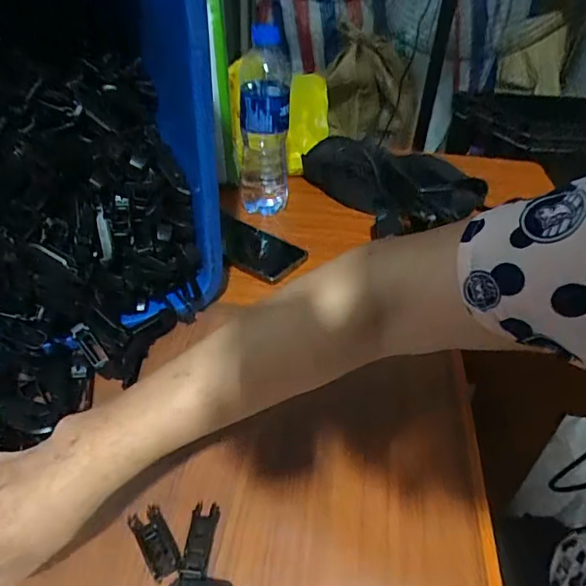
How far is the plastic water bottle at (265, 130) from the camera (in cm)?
61.5
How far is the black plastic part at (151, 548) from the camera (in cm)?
32.7
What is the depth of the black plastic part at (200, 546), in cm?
33.1
